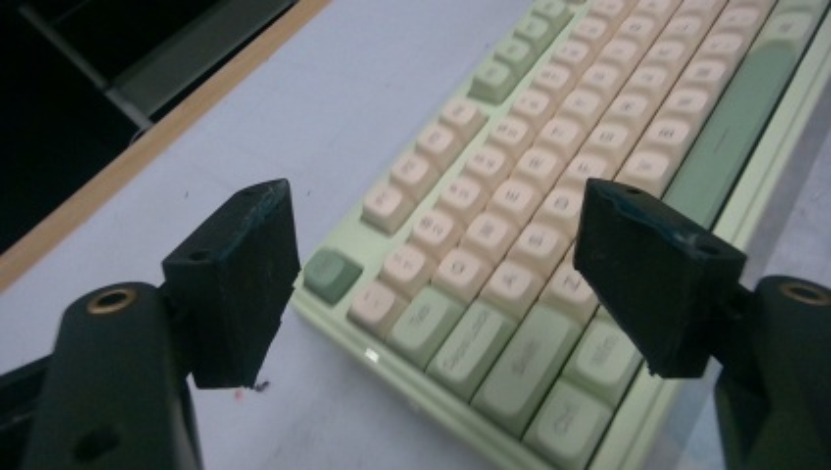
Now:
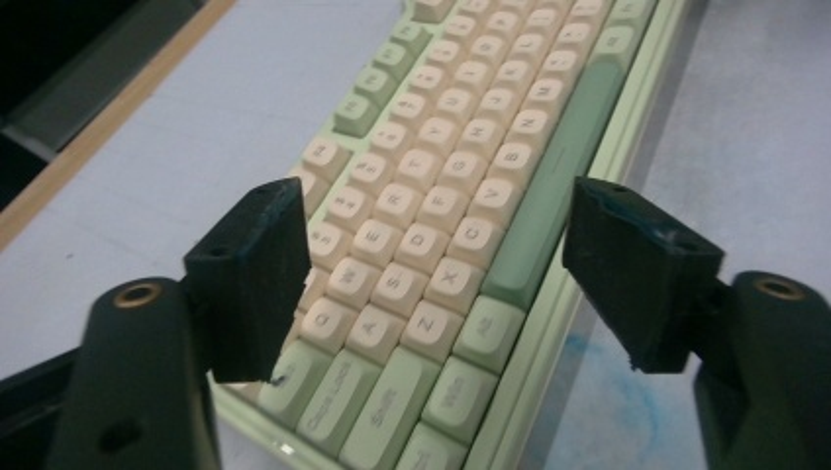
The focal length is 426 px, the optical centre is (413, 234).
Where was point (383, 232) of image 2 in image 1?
[524, 192]
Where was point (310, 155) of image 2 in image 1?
[449, 113]
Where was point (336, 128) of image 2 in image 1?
[472, 92]
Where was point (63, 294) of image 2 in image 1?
[179, 227]
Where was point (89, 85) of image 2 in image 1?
[184, 59]
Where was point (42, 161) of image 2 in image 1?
[136, 124]
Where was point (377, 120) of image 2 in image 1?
[515, 89]
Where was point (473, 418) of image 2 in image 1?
[625, 379]
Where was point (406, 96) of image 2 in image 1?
[549, 68]
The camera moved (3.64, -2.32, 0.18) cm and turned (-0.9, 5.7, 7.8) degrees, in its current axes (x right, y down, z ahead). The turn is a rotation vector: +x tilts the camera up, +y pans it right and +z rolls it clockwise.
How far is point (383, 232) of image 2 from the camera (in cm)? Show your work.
Same point in image 1: (524, 192)
Lens distortion: small
With the camera's turn undone = (524, 192) rotated by (0.9, -5.7, -7.8) degrees = (473, 175)
Disparity in x = 473 - 383 = 90 px
Pixels from centre = 473 - 413 = 60 px
Depth = (focal length * move right - pixels from centre * move ahead) / disparity = (426 * 3.64 - 60 * 0.18) / 90 = (1550.64 - 10.8) / 90 = 1539.84 / 90 = 17.1 cm
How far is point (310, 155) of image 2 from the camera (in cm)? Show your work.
Same point in image 1: (449, 113)
Lens distortion: small
With the camera's turn undone = (449, 113) rotated by (0.9, -5.7, -7.8) degrees = (389, 105)
Disparity in x = 389 - 310 = 79 px
Pixels from centre = 389 - 413 = -24 px
Depth = (focal length * move right - pixels from centre * move ahead) / disparity = (426 * 3.64 - (-24) * 0.18) / 79 = (1550.64 - (-4.32)) / 79 = 1554.96 / 79 = 19.7 cm
